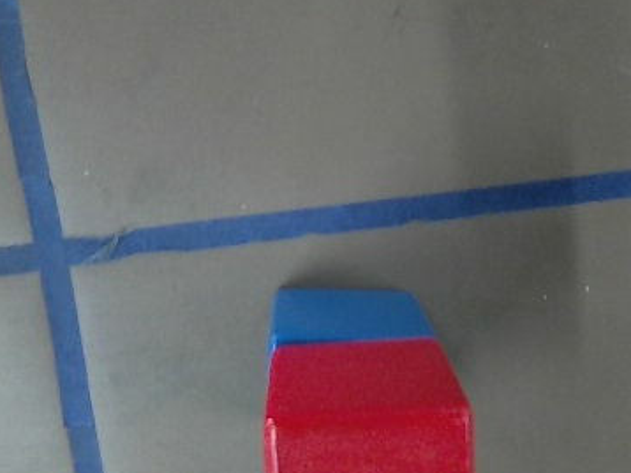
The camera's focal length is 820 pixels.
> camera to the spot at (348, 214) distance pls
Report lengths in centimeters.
Roughly 27.7 cm.
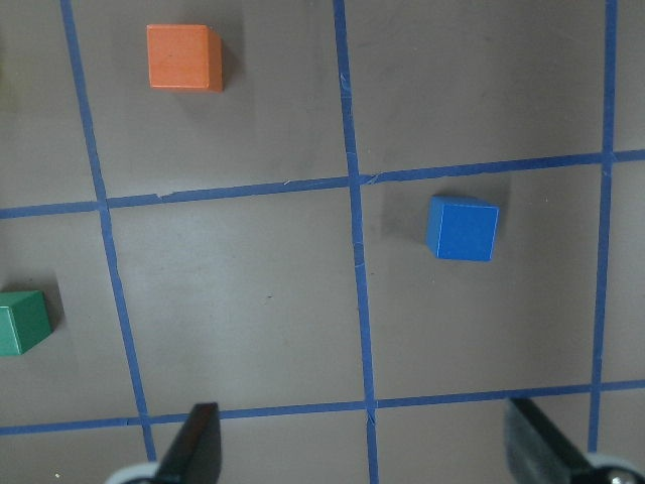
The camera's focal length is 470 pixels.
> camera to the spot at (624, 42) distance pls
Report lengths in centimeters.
Roughly 41.1 cm.
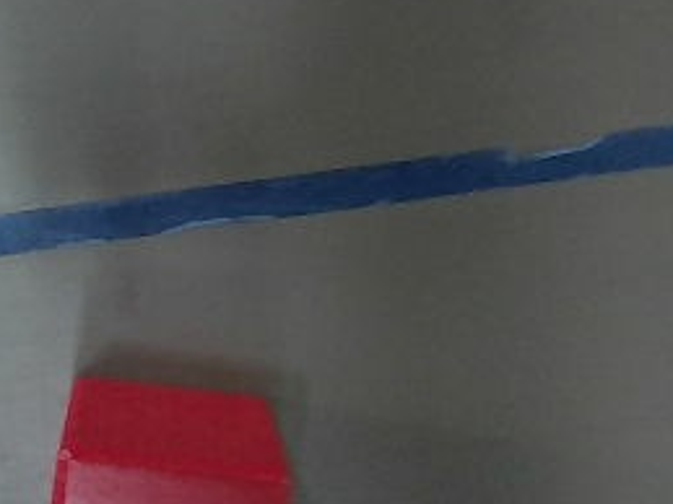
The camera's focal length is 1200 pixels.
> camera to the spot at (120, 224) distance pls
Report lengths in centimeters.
Roughly 28.0 cm.
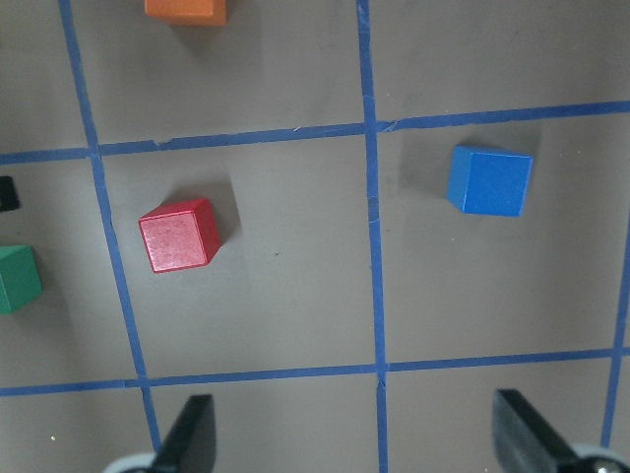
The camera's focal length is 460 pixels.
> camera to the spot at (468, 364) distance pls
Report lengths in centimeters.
Roughly 46.2 cm.
